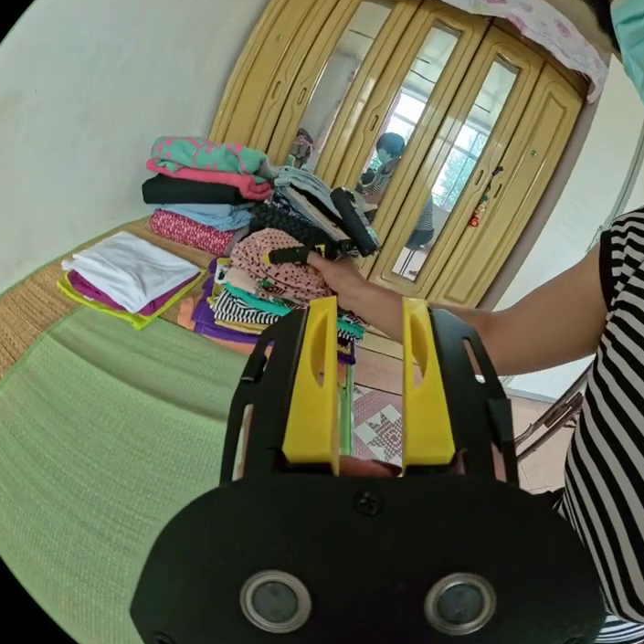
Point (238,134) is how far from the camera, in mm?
around 1213 mm

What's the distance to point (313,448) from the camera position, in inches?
around 2.6 in

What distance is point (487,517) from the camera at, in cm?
around 3.9 cm

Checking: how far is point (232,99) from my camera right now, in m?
around 1.070 m

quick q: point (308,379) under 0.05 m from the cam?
nope

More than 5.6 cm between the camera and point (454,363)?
yep

